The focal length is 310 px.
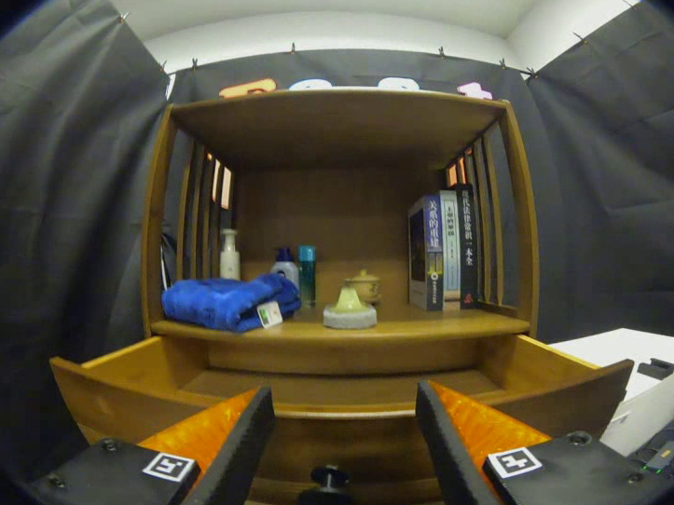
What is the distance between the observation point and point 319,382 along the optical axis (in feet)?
1.59

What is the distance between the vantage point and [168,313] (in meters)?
0.41

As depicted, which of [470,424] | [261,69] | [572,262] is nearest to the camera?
[470,424]

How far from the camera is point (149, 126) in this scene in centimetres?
120.7

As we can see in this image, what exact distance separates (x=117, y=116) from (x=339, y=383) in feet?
4.74

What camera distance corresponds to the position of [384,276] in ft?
2.47

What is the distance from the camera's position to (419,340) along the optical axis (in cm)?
36.5

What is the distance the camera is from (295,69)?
140.2cm

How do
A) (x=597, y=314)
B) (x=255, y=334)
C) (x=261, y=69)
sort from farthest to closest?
1. (x=261, y=69)
2. (x=597, y=314)
3. (x=255, y=334)

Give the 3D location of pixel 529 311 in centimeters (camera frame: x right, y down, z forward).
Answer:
(27.7, 9.4, 37.0)

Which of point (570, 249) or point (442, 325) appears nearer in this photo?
point (442, 325)

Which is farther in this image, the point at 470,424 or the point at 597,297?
the point at 597,297

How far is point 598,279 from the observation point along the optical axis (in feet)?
3.05

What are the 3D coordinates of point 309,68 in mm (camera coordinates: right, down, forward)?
(-159, -1179, 1401)

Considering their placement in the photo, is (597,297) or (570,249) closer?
(597,297)

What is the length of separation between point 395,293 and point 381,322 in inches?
11.77

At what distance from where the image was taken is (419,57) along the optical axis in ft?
4.63

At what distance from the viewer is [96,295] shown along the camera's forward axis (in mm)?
836

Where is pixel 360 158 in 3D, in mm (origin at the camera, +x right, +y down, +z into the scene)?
(54, -258, 700)

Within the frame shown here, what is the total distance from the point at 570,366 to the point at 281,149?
2.236 feet

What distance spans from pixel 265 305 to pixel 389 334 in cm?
18.5

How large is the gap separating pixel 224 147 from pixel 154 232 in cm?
29.9

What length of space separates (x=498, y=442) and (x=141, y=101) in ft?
5.77
